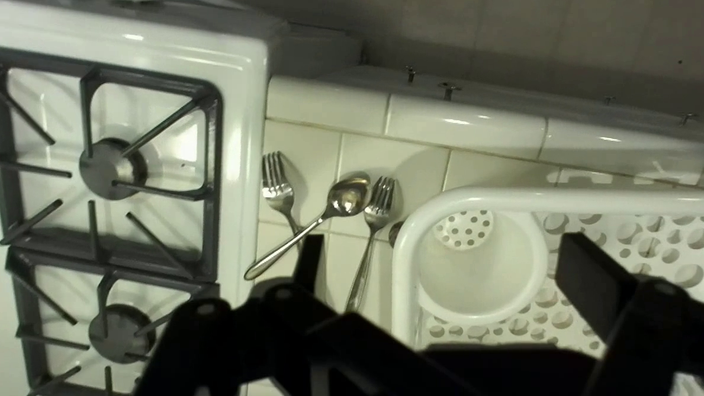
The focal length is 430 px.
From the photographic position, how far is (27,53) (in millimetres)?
459

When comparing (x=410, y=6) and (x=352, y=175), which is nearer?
(x=352, y=175)

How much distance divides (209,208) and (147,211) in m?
0.103

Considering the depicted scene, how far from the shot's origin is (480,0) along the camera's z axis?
121.9cm

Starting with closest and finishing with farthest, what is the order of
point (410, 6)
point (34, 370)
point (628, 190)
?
point (628, 190) < point (34, 370) < point (410, 6)

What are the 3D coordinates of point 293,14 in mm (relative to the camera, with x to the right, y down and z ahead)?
(-171, -544, 1288)

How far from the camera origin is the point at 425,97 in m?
0.435

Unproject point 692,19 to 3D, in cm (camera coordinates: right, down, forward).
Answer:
(94.3, -49.4, 117.9)

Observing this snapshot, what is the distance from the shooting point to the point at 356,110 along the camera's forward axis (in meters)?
0.435

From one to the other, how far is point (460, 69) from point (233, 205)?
39.18 inches

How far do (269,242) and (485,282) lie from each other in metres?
0.239

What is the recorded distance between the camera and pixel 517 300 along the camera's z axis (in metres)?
0.370

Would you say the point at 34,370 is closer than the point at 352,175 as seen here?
No

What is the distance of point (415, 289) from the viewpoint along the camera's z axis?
370mm

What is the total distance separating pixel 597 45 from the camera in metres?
1.225

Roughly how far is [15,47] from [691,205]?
0.637m

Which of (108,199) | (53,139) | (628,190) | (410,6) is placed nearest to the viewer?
(628,190)

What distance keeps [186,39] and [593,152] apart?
419mm

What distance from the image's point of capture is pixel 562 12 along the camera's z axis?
1.207m

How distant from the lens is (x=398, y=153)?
1.456ft

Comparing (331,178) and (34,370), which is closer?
(331,178)

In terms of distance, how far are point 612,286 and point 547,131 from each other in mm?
335

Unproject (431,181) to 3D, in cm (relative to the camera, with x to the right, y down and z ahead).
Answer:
(8.3, -1.7, 45.0)
